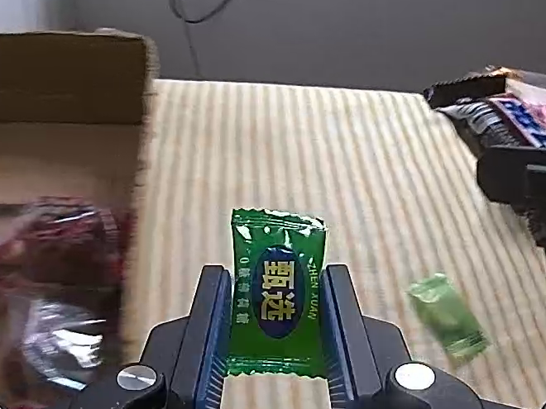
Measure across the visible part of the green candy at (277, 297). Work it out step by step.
Physical size: about 4.1 cm
Edge pixels: (275, 374), (280, 211)
Size in the image = sqrt((280 - 275)^2 + (374 - 211)^2) = 163 px
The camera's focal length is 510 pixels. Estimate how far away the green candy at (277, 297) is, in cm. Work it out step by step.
Depth = focal length * physical size / size in the image = 510 * 4.1 / 163 = 12.8 cm
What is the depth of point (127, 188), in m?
0.269
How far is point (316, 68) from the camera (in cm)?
74.2
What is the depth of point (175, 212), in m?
0.268
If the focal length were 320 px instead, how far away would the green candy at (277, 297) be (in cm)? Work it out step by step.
Depth = focal length * physical size / size in the image = 320 * 4.1 / 163 = 8.0 cm
